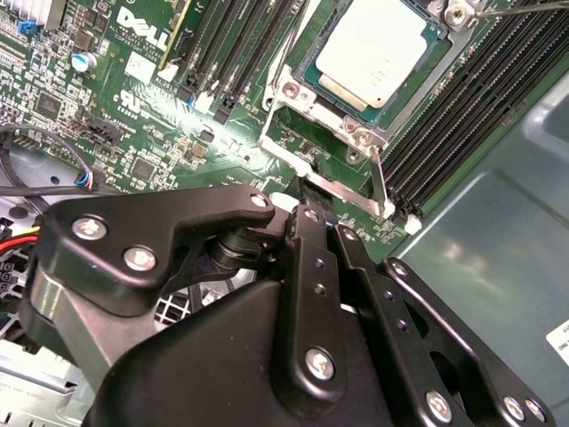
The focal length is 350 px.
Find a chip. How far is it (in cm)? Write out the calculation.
Pixel: (48, 107)
Endpoints: (38, 102), (59, 110)
Apparent span = √((59 − 38)² + (110 − 102)²) = 22 px
Real span ≈ 1.2 cm
Distance from the camera = focal length × real span / apparent span = 350 × 1.2 / 22 = 19.1 cm
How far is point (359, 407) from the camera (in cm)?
6.7
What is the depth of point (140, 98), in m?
0.188
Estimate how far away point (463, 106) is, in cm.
18.5
